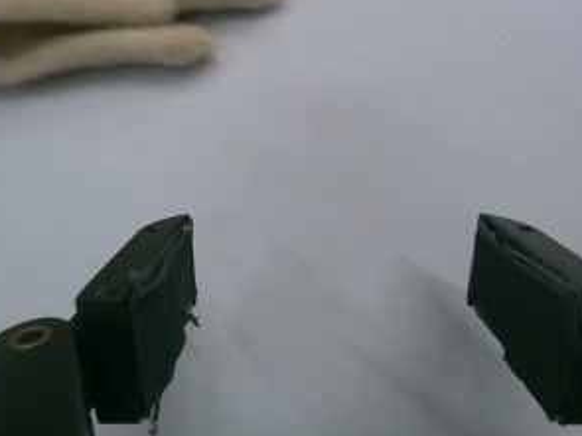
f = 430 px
What is the distance between the surface at x=271, y=383 and the surface at x=54, y=423, measured point to point, in centimeters?
6.5 cm.
Tell me the distance from the viewpoint to the surface at x=30, y=283. (Unit: centimeters)
12.6 cm.
Is the surface at x=271, y=383 less than 4 cm away from where the picture was taken?
No.
Quick check: how far is the surface at x=125, y=194 from the surface at x=133, y=16, in centimeters?
7.3 cm.
Distance of the surface at x=54, y=423 from the lens, in centimeters?
4.8 cm.
What is the distance between the surface at x=427, y=277 and the surface at x=30, y=283, measured point to point, in centimeters?
11.4 cm.
between the surface at x=427, y=277 and the surface at x=184, y=18 which is further from camera
The surface at x=184, y=18.
